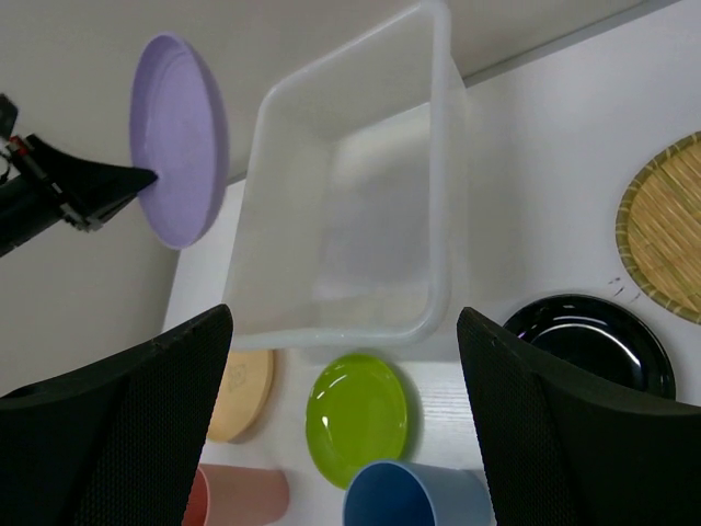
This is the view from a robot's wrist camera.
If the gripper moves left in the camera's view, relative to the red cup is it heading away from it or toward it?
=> toward it
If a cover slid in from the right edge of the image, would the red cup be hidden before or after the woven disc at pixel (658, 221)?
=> after
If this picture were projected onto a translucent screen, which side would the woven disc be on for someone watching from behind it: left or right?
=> left
